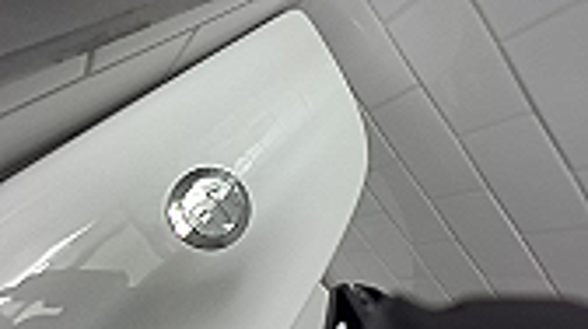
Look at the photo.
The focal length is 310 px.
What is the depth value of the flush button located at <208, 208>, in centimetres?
Maybe 22.1 cm.
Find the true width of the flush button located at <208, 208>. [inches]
2.3 in or so.
